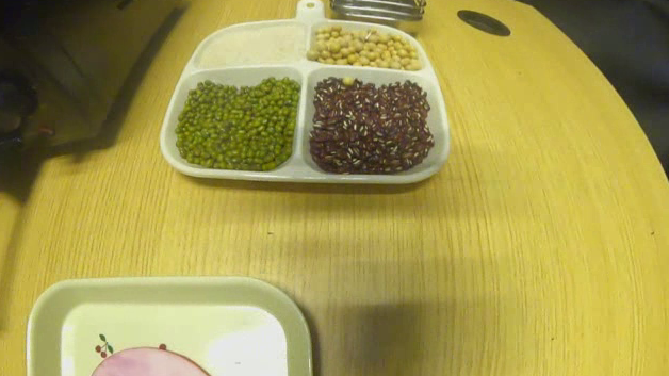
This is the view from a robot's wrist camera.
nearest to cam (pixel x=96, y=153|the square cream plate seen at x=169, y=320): square cream plate seen at x=169, y=320
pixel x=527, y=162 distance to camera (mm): 192
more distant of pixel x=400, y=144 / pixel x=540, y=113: pixel x=540, y=113
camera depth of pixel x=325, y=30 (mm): 226
